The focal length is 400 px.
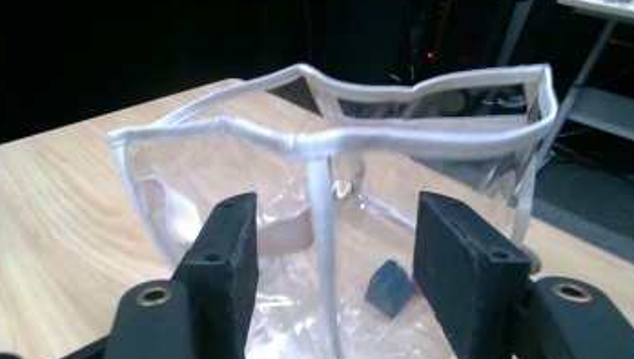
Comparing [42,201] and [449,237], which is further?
[42,201]

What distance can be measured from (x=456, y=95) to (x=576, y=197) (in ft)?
5.58

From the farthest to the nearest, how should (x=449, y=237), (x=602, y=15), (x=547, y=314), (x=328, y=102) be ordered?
(x=602, y=15)
(x=328, y=102)
(x=449, y=237)
(x=547, y=314)

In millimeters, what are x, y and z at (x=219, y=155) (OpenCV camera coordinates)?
(-66, -16, 266)

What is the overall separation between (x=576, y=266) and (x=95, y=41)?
137.0 centimetres

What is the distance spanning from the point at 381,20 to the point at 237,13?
0.57 metres

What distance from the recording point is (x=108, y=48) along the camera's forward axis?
127.5 cm

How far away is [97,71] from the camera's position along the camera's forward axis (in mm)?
1279

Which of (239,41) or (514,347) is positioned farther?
(239,41)

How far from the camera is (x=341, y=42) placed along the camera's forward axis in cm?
164.7

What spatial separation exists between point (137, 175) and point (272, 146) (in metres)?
0.13

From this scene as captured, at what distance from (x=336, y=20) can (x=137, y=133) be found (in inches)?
58.71

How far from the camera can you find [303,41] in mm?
1672

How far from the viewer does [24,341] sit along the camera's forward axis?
0.925 ft

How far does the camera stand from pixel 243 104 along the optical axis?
0.64 metres

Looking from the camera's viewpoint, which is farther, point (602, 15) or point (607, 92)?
point (607, 92)

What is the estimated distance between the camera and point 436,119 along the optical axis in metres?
0.32

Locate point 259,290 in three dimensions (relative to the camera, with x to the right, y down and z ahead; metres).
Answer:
(-0.050, 0.097, 0.342)

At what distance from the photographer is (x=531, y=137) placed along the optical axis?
0.20 metres

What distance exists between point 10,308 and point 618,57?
205.0 centimetres

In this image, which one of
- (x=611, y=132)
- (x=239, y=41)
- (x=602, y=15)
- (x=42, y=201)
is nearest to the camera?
(x=42, y=201)

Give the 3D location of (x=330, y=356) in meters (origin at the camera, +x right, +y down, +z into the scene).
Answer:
(0.010, 0.136, 0.299)

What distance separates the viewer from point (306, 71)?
298 mm
